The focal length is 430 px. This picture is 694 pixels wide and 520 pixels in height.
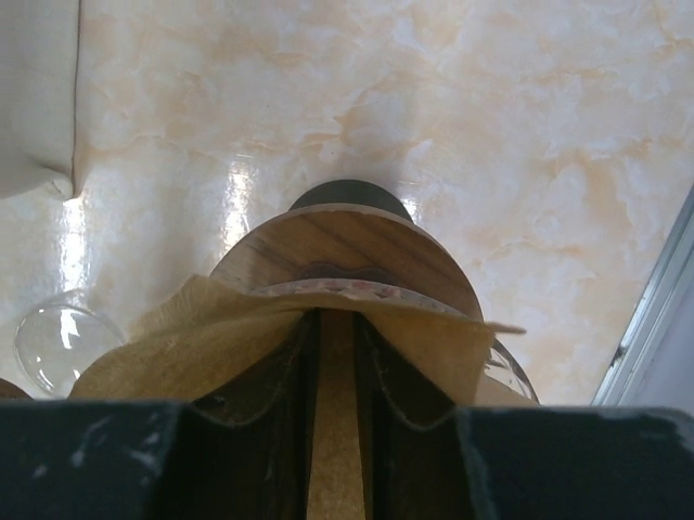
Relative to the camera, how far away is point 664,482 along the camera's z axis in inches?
1.21

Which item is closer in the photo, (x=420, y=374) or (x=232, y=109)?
(x=420, y=374)

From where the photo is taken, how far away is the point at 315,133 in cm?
26.0

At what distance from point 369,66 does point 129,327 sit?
0.785 feet

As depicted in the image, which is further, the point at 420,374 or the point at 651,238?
the point at 651,238

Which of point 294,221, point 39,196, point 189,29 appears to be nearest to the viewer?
point 294,221

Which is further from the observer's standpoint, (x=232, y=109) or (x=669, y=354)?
(x=669, y=354)

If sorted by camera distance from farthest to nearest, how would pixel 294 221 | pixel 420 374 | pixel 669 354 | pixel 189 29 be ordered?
pixel 669 354 → pixel 189 29 → pixel 294 221 → pixel 420 374

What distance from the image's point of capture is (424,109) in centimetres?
25.5

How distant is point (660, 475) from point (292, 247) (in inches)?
4.98

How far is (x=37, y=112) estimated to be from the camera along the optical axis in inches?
9.53

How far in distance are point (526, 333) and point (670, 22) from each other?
20.4 centimetres

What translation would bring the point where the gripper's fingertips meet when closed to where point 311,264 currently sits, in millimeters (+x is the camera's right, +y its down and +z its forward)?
(-9, -20, 0)

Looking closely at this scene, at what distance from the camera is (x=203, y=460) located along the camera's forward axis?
3.4 centimetres

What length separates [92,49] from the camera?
0.805ft

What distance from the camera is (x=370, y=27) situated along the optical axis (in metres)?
0.241

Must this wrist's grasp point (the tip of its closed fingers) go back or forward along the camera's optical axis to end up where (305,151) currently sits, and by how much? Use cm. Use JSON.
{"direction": "forward", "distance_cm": 11.4}

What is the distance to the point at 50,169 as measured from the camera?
257 mm

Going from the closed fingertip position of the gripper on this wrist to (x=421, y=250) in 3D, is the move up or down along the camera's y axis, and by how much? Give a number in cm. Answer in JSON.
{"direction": "up", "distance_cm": 2.5}

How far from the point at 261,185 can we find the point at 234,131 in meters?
0.036

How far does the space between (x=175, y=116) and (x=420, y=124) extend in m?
0.149

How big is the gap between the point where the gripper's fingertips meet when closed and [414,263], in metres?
0.034

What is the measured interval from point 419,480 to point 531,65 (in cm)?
26.4

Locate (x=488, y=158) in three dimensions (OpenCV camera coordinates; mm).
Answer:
(88, -65, 263)

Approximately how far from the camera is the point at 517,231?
0.278m

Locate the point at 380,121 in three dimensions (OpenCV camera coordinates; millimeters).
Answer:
(20, -86, 257)

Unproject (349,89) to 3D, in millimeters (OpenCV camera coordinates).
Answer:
(2, -103, 251)
